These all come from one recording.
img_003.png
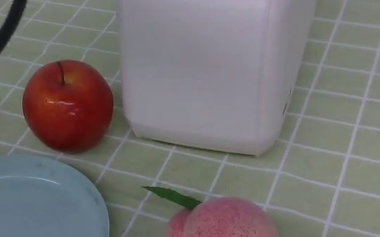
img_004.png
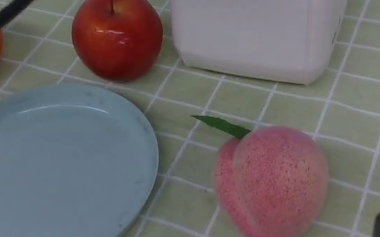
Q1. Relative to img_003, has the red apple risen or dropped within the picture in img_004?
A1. Risen.

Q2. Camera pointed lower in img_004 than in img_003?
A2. Yes.

